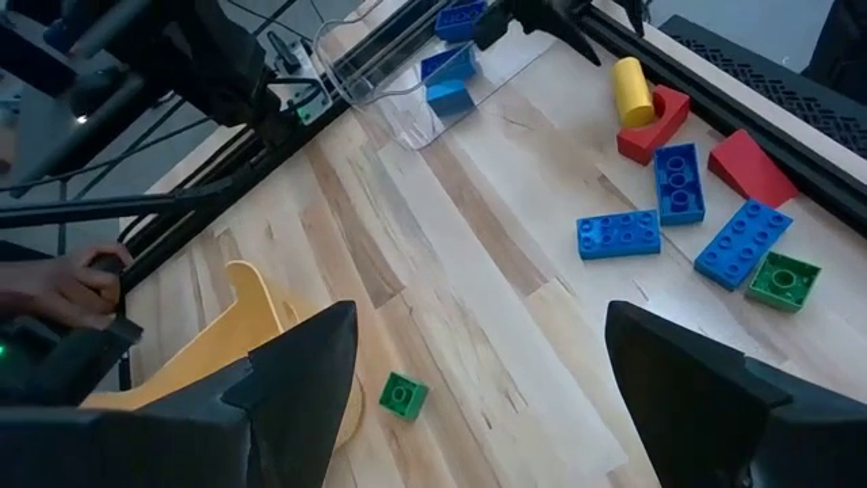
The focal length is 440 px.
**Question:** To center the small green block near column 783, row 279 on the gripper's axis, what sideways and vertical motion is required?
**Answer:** 0.235 metres right / 0.076 metres down.

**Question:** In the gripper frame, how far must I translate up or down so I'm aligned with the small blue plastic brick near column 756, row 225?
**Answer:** 0.043 metres down.

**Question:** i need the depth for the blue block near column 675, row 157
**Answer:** 0.363 metres.

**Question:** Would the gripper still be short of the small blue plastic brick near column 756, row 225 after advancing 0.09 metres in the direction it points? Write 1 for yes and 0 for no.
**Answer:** 1

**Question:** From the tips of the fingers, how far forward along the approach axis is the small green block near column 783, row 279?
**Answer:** 0.186 metres.

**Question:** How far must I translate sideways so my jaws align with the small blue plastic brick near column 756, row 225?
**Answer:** 0.224 metres right.

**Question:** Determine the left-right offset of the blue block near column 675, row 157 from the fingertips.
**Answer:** 0.185 metres right.

